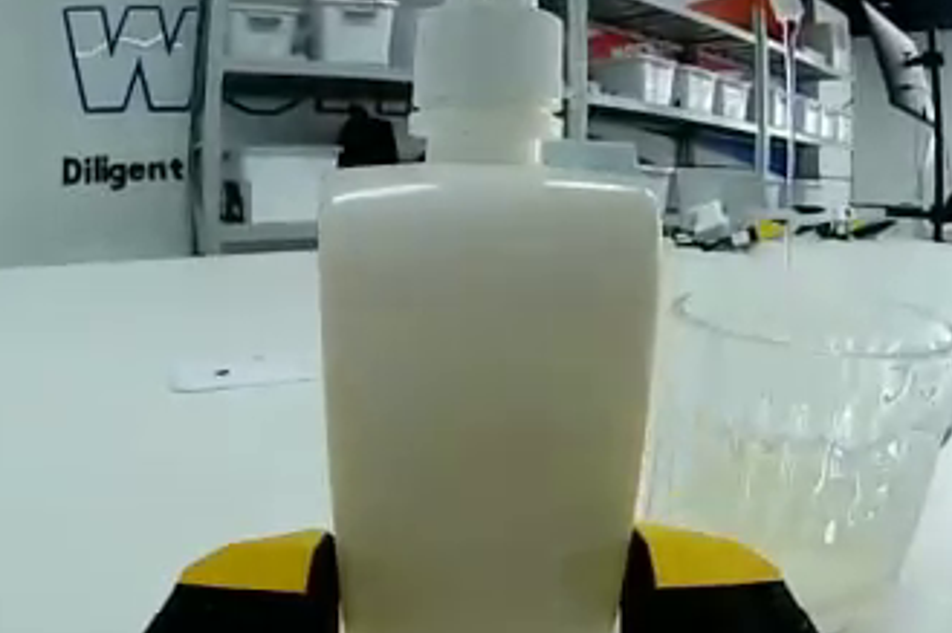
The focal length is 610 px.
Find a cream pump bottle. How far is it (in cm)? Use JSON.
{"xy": [490, 281], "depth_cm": 9.1}
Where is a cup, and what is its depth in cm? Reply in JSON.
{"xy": [802, 403], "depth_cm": 11.5}
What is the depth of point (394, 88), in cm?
237.4
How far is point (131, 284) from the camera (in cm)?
61.8
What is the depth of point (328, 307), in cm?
9.3
